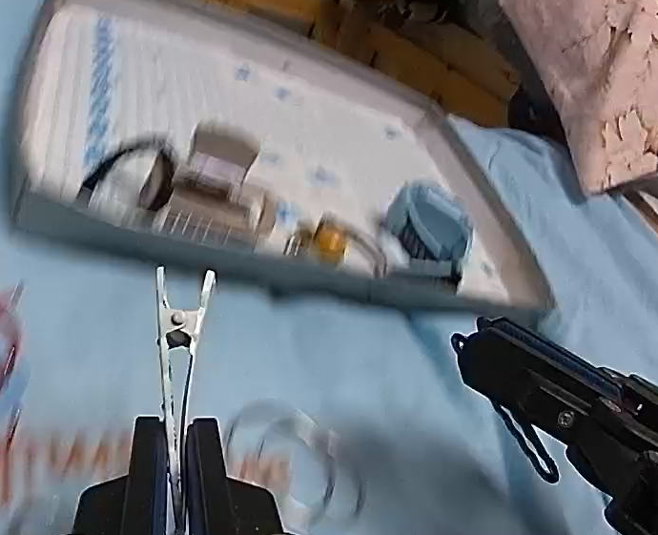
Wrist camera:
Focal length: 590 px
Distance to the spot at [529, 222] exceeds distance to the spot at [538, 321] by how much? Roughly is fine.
The spot at [529, 222] is 11 centimetres farther back.
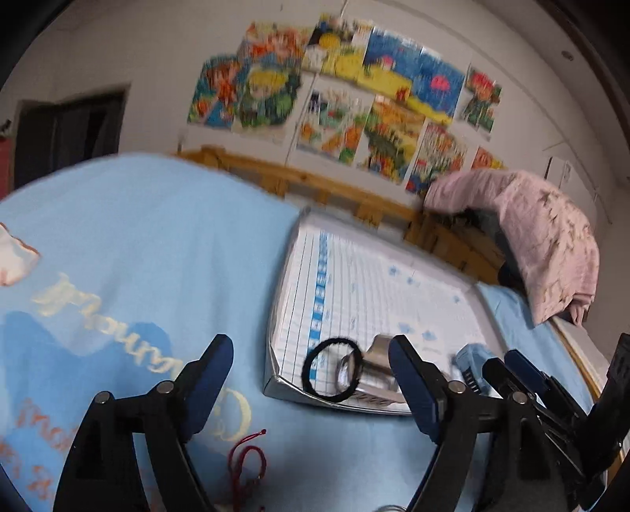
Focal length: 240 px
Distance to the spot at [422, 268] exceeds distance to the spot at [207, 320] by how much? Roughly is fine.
The spot at [422, 268] is 20 centimetres farther back.
